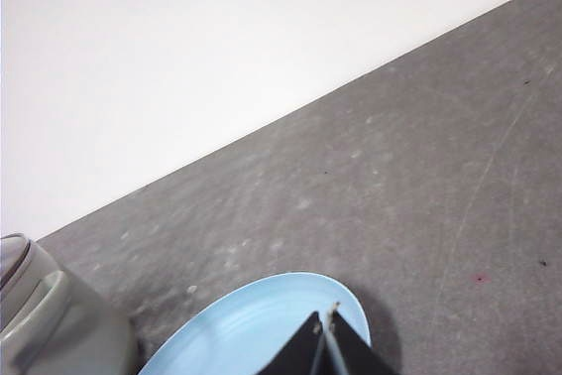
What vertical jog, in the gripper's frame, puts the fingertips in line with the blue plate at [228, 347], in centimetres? 13.6cm down
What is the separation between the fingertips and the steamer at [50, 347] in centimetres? 23.0cm
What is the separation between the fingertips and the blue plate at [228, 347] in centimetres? 23.9cm
